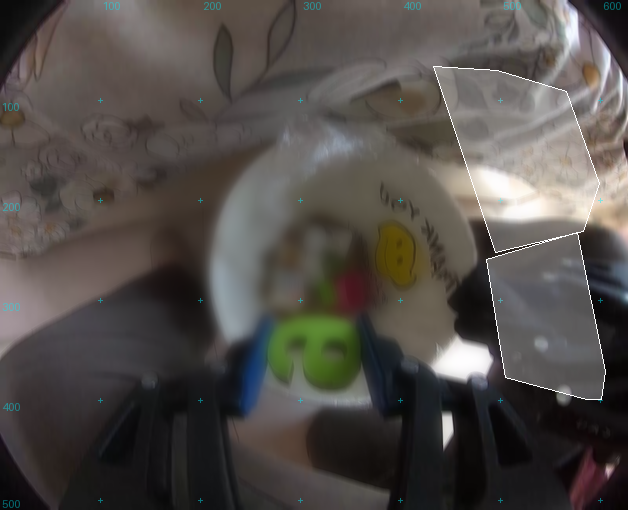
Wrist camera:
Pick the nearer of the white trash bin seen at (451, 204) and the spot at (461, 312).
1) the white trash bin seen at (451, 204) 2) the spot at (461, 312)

2) the spot at (461, 312)

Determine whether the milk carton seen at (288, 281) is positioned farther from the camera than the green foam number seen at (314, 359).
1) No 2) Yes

2) Yes

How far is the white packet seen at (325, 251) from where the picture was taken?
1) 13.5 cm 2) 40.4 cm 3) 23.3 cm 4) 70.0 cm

2) 40.4 cm

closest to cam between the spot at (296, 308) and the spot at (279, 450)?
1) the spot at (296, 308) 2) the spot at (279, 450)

1) the spot at (296, 308)

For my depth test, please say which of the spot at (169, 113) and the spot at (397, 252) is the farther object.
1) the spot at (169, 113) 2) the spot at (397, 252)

2) the spot at (397, 252)

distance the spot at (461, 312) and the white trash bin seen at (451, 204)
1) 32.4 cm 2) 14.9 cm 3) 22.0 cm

2) 14.9 cm

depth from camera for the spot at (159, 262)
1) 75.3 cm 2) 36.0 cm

2) 36.0 cm

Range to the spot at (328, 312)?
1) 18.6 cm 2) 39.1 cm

2) 39.1 cm

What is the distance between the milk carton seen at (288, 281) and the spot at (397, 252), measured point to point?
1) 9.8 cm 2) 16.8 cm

2) 16.8 cm

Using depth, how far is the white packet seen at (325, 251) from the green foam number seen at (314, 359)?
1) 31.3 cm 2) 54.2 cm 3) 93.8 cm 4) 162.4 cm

1) 31.3 cm

